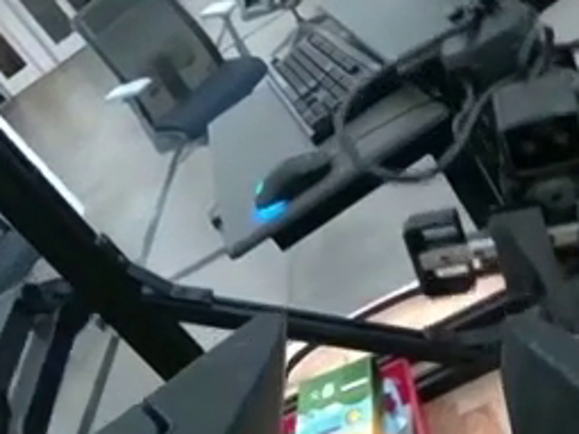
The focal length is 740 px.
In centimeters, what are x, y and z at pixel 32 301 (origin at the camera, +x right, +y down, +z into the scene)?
(-28.5, 9.4, 84.0)

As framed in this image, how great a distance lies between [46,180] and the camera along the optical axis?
584 millimetres

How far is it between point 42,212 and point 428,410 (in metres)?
0.372

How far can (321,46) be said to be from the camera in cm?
137.4

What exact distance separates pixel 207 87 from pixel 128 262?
2787 millimetres

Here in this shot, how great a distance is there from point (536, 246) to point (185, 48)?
10.232 ft

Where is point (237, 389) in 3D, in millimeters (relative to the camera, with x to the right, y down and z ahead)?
(-5, 18, 80)

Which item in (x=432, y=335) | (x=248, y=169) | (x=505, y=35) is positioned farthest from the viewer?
(x=248, y=169)

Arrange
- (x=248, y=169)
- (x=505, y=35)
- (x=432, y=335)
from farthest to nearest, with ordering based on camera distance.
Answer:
(x=248, y=169) > (x=432, y=335) > (x=505, y=35)

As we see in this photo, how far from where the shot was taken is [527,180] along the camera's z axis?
1.408 ft

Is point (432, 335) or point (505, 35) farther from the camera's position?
point (432, 335)

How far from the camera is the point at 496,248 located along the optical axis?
425 mm

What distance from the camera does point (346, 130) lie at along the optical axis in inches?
42.50

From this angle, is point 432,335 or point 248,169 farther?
point 248,169

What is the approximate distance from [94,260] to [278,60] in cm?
96.8

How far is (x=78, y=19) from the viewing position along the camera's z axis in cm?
321.0

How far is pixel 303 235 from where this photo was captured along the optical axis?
3.340 feet

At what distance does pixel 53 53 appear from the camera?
5.418m

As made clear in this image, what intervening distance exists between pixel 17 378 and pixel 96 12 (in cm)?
274.5

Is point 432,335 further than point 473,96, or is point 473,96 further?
point 432,335

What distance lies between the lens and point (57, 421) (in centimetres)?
302.6

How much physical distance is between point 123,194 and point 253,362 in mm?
4722

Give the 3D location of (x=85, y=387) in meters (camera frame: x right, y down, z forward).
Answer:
(-0.848, 0.710, 3.128)
